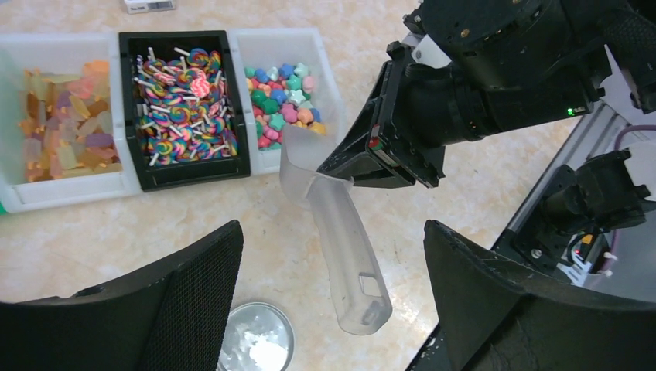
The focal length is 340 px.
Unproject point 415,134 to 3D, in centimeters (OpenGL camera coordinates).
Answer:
(6.1, 3.8, -25.0)

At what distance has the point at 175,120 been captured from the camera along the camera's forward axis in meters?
0.400

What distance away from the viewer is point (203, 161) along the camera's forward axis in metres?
0.380

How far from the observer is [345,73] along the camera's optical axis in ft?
1.763

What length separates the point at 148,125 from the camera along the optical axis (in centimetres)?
37.7

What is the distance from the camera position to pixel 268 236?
40.9 cm

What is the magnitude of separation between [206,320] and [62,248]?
0.353 m

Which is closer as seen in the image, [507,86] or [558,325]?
[558,325]

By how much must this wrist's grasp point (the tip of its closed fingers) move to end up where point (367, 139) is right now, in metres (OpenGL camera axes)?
(0.027, 0.056, -0.117)

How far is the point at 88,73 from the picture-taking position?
0.398 m

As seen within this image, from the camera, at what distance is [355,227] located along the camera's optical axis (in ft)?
0.703

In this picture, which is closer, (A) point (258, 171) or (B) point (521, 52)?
(B) point (521, 52)

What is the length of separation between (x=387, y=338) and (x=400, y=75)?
30.1cm

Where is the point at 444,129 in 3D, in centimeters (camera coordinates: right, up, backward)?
(7.8, 4.0, -23.6)

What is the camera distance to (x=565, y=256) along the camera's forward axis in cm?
48.9

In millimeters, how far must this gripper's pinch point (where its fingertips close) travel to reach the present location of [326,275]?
273

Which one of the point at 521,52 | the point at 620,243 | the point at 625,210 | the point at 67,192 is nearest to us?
the point at 521,52

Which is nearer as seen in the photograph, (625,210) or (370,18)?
(625,210)

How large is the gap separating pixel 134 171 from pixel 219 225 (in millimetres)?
109

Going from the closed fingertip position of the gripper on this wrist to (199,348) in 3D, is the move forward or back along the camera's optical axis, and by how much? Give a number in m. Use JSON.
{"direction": "back", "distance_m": 0.049}

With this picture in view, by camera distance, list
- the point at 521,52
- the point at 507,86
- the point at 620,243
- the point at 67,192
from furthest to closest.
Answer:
the point at 620,243
the point at 67,192
the point at 507,86
the point at 521,52

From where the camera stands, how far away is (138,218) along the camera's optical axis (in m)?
0.383

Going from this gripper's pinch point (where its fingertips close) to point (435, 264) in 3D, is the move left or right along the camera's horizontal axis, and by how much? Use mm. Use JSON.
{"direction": "right", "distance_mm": 40}

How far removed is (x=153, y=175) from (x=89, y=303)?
34.7 cm

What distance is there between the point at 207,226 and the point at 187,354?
32.4 cm

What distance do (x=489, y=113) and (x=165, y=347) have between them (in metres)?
0.211

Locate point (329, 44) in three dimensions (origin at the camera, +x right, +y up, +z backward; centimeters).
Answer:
(-0.7, 23.5, -55.4)
